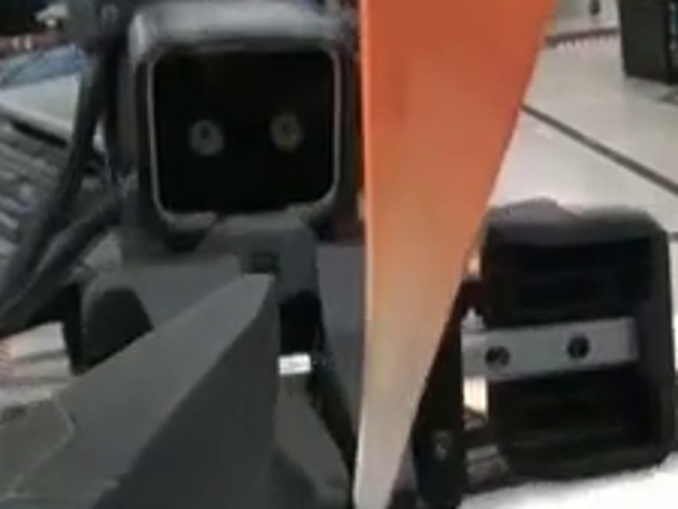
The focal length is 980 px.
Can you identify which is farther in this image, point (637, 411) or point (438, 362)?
point (637, 411)

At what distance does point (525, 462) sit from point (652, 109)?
179.37 inches

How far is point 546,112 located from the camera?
4.64m

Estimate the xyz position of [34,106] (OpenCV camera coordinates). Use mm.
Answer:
(-407, -201, 1328)

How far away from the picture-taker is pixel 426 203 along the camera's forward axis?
0.291 ft

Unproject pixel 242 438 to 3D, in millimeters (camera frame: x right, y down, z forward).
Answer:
(-9, 18, 98)

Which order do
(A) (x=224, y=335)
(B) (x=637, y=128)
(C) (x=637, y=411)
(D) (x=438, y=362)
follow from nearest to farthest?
(A) (x=224, y=335) < (D) (x=438, y=362) < (C) (x=637, y=411) < (B) (x=637, y=128)

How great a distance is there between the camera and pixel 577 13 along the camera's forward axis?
18.883 ft

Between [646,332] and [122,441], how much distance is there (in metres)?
0.18

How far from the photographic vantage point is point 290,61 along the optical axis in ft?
0.73

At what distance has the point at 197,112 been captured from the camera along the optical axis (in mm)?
224

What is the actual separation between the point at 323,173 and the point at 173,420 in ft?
0.53

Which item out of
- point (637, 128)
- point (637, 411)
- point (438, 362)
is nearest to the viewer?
point (438, 362)

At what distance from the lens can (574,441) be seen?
0.24 meters

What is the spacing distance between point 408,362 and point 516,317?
0.13 m

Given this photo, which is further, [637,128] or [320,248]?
[637,128]

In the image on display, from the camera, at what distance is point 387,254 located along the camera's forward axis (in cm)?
9.4

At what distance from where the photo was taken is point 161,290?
0.20m

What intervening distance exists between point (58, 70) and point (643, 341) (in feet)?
4.62

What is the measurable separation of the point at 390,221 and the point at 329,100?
142 mm

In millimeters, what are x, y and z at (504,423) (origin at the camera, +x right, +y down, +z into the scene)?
(41, 40, 239)

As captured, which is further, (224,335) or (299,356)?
(299,356)

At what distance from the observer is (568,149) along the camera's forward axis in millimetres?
4029
